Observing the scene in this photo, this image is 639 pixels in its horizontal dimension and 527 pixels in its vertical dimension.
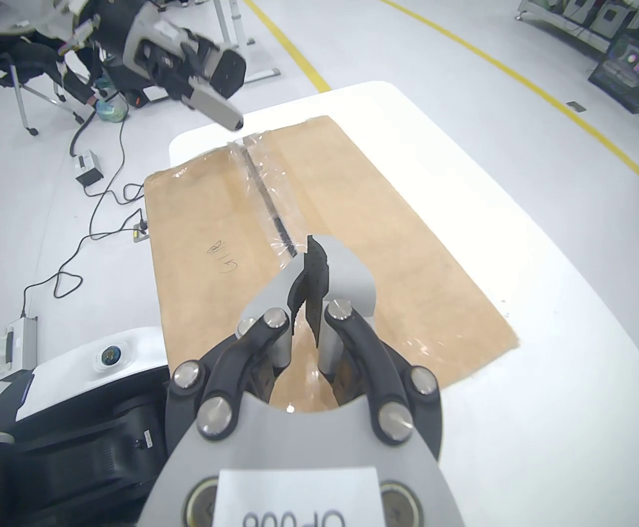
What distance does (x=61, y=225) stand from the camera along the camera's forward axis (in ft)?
4.151

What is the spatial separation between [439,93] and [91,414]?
7.829 ft

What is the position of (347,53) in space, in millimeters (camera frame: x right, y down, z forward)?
(329, -1716, 1952)

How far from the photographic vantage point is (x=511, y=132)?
139.7 cm

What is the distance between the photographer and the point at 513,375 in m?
0.288

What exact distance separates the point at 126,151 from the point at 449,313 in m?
2.005

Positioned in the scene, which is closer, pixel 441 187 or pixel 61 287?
pixel 441 187

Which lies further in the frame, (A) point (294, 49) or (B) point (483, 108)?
(A) point (294, 49)

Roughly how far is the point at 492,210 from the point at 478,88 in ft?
6.268

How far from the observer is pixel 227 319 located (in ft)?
0.608

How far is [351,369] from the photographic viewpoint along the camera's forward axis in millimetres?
76

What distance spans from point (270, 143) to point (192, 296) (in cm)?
19.0

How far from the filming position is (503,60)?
71.38 inches

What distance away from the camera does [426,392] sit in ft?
0.215

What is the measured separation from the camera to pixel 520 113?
4.864 feet

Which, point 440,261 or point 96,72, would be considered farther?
point 96,72

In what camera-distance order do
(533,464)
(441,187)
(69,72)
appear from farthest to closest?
(69,72)
(441,187)
(533,464)

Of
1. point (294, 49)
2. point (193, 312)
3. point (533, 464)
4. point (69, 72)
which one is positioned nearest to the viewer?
point (193, 312)

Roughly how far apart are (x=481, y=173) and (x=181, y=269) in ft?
1.757

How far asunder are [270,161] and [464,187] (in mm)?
376

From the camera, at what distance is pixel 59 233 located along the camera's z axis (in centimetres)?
124.1

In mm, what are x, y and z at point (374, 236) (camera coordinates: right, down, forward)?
(56, -15, 208)

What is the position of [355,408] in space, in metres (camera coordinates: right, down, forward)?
(0.012, 0.040, 0.060)
